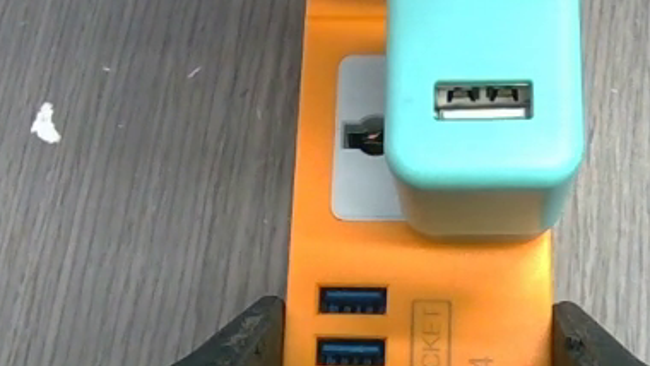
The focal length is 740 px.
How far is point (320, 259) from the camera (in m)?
0.136
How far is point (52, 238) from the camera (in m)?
0.170
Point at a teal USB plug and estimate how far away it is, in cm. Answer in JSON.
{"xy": [481, 72], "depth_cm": 9.4}
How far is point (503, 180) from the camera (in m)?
0.093
